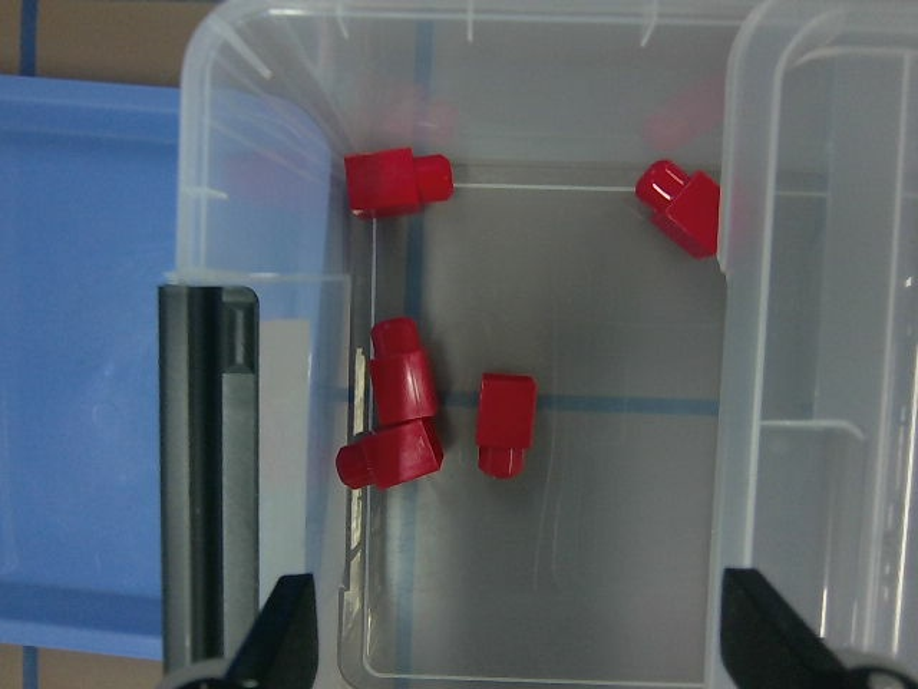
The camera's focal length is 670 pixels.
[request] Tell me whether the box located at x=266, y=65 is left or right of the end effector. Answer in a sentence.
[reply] The side of the gripper that the box located at x=266, y=65 is on is the left.
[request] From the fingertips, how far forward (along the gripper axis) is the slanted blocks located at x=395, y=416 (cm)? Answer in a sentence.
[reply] Along the gripper's pointing direction, the slanted blocks located at x=395, y=416 lies ahead of the fingertips by 20.5 cm.
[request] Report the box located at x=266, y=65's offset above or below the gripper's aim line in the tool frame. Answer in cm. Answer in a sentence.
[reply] In the tool frame, the vertical correction needed to align with the box located at x=266, y=65 is 15.2 cm up.
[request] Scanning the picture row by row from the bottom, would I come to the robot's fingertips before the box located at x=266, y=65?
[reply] Yep.
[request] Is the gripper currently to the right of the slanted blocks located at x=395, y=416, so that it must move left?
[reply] Yep
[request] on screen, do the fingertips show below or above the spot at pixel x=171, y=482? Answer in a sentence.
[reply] The fingertips appear below the spot at pixel x=171, y=482 in the picture.
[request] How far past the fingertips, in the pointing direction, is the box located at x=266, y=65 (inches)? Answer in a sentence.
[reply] For the fingertips to be even with the box located at x=266, y=65, the arm must advance 4.2 in.
